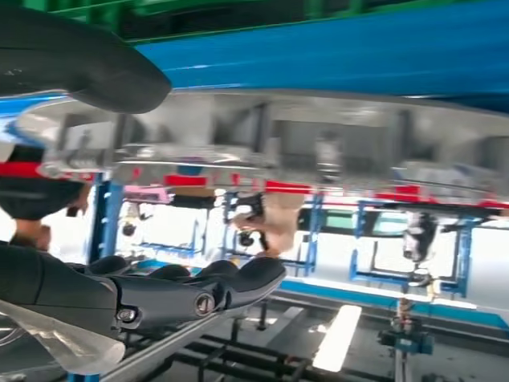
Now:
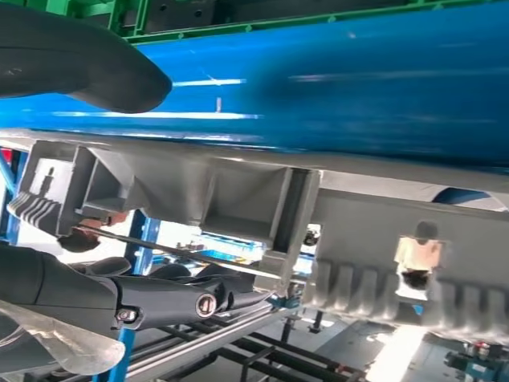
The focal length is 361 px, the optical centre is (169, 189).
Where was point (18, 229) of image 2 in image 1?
out of view
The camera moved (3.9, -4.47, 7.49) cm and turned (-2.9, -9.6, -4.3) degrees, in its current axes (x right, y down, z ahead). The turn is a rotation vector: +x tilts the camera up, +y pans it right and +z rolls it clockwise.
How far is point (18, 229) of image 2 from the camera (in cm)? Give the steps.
Same point in image 1: out of view, so can't triangulate
Estimated depth ≈ 94.6 cm
